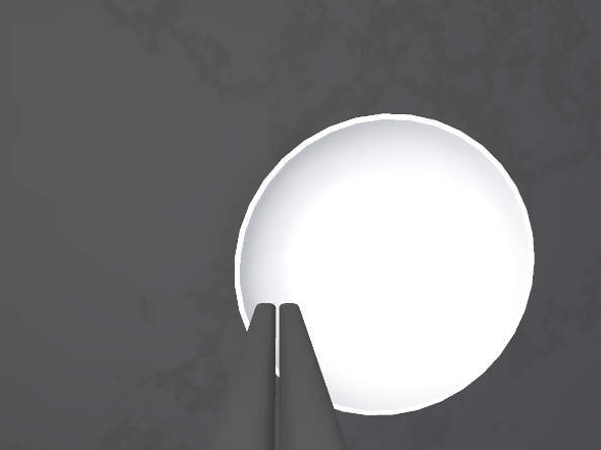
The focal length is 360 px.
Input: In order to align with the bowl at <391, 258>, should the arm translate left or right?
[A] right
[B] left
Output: A
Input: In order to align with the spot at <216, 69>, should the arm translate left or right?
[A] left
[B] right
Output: A
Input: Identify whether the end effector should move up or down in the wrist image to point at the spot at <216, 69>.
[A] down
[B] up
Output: B
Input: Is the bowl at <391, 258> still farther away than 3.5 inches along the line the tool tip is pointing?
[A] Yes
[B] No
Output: A
